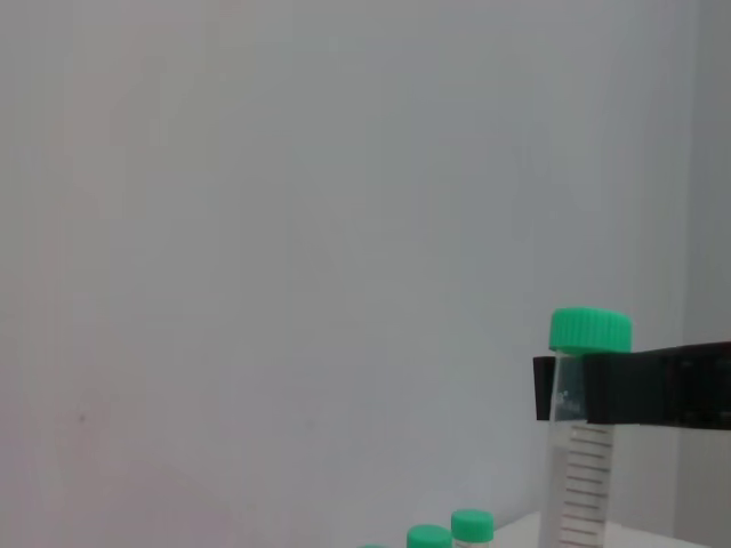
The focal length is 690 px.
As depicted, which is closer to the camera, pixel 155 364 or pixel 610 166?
pixel 155 364

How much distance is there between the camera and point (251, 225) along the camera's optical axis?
42.4 centimetres

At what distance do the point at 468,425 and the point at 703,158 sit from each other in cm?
49.4

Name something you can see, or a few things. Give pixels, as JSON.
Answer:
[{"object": "tube", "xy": [586, 481]}]

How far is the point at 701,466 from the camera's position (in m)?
0.889

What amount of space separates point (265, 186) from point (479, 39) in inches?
9.84

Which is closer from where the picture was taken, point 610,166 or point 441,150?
point 441,150

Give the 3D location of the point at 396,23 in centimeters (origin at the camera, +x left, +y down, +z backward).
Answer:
(-2.8, -18.1, -50.0)

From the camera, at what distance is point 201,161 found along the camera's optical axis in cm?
39.8

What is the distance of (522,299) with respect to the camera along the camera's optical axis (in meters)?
0.641

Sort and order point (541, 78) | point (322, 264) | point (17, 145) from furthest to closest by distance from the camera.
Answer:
point (541, 78) → point (322, 264) → point (17, 145)

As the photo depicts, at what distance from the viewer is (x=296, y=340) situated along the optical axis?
45.2cm

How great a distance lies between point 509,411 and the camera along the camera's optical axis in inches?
24.87

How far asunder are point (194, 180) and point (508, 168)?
1.022 ft

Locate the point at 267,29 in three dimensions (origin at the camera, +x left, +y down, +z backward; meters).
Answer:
(0.054, -0.150, -0.424)

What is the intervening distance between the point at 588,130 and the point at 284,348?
0.433 m

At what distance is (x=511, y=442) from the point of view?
25.03 inches

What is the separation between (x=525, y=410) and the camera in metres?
0.650
